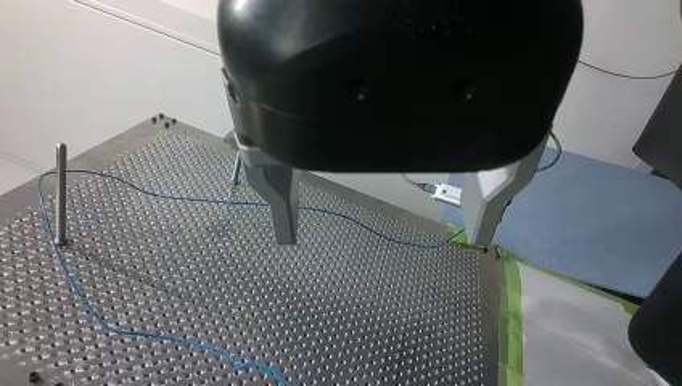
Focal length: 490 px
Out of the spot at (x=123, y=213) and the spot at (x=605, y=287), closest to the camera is the spot at (x=123, y=213).
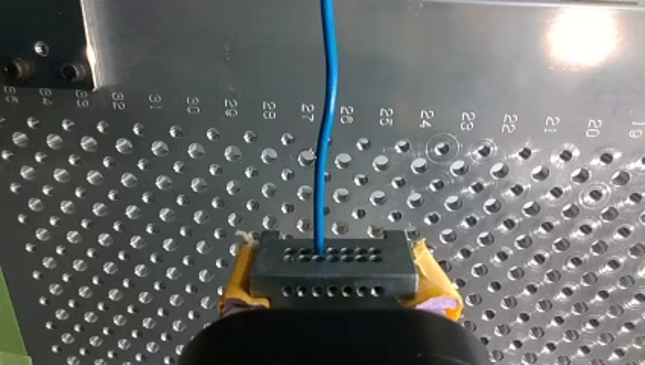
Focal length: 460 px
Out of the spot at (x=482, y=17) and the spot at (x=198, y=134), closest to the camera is the spot at (x=482, y=17).
